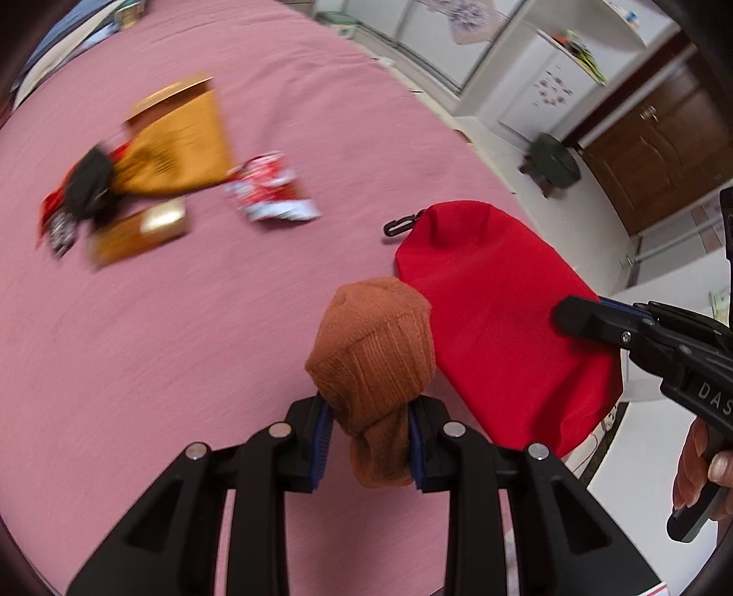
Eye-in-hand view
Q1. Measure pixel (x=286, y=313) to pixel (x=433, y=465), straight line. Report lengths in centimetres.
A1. ~16.6 centimetres

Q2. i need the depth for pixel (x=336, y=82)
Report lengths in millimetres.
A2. ~308 millimetres

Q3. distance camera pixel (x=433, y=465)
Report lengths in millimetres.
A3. ~70 millimetres

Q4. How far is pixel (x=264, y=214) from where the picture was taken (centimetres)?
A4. ~19.8 centimetres

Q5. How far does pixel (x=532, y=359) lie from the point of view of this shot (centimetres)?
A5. ~12.3 centimetres

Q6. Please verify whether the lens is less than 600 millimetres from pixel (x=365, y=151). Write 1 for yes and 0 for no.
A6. 1

